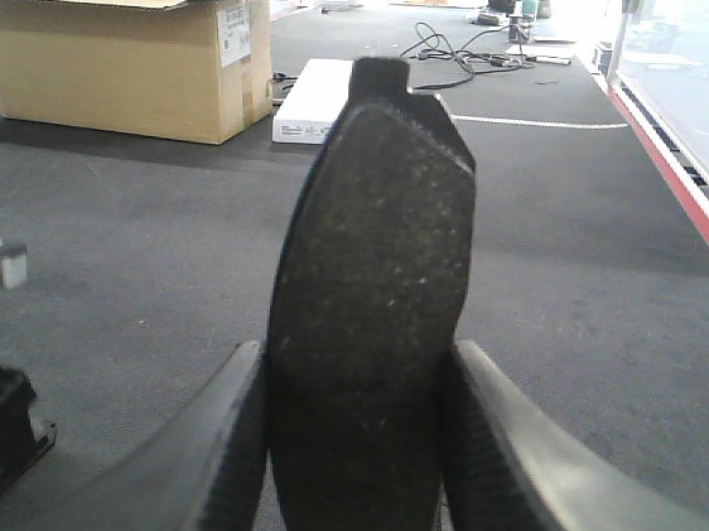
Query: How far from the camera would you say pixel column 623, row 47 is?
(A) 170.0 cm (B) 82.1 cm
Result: A
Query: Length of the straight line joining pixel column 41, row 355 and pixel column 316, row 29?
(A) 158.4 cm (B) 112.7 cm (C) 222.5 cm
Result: C
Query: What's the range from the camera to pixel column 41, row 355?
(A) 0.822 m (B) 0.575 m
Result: B
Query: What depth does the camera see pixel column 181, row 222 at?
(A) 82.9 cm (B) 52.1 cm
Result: A
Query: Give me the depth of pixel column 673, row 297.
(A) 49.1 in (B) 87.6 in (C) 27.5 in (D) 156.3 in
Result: C
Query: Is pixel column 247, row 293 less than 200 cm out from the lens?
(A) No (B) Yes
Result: B
